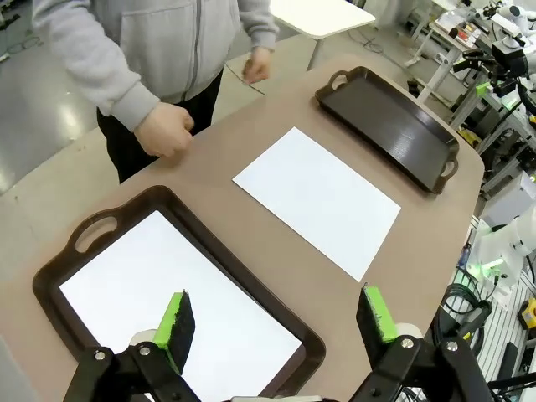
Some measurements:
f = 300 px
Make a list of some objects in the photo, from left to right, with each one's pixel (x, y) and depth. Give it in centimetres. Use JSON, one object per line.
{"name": "white paper sheet", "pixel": [237, 348], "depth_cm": 40.5}
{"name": "brown plastic tray", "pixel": [309, 356], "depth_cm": 41.4}
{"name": "white table", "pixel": [318, 20], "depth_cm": 103.2}
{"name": "white paper sheet", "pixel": [320, 197], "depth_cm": 57.7}
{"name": "brown plastic tray", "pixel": [374, 110], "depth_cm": 76.2}
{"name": "white table", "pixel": [456, 48], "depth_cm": 158.9}

